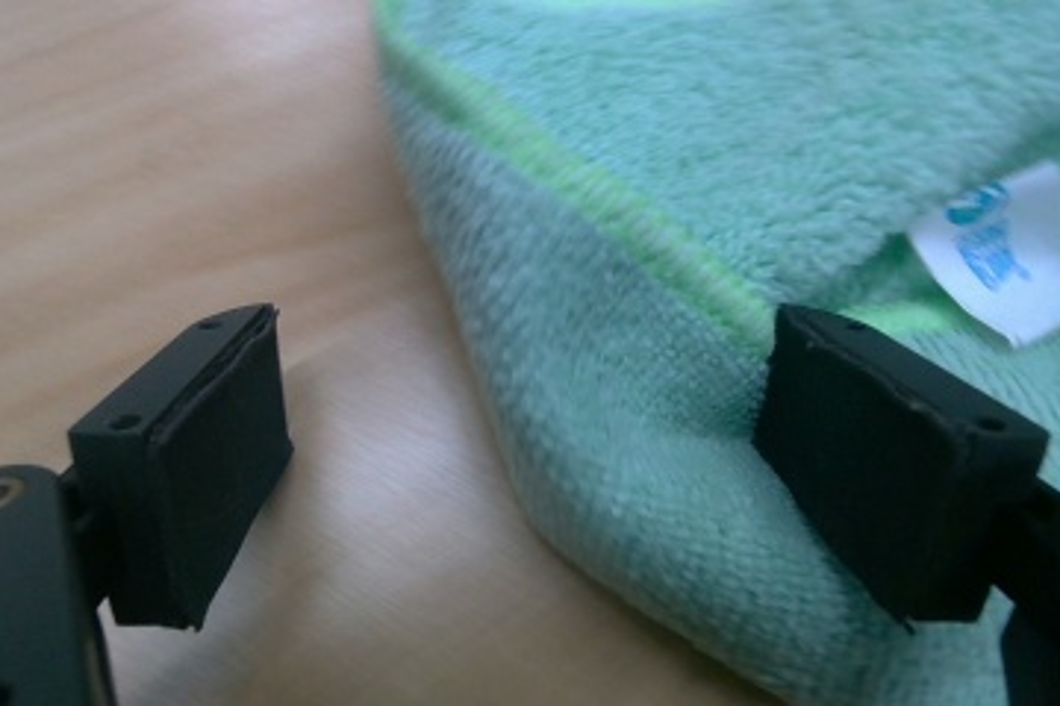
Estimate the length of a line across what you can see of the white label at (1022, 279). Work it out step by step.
Physical size: about 2.6 cm
Edges: (977, 190), (1050, 335)
Apparent size = sqrt((1050 - 977)^2 + (335 - 190)^2) = 162 px
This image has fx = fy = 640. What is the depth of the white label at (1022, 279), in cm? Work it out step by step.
Distance = focal length * physical size / apparent size = 640 * 2.6 / 162 = 10.3 cm
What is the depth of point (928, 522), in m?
0.07
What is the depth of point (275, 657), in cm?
9.0
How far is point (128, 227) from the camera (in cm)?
11.7
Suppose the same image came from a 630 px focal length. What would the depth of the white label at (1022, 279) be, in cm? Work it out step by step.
Distance = focal length * physical size / apparent size = 630 * 2.6 / 162 = 10.1 cm
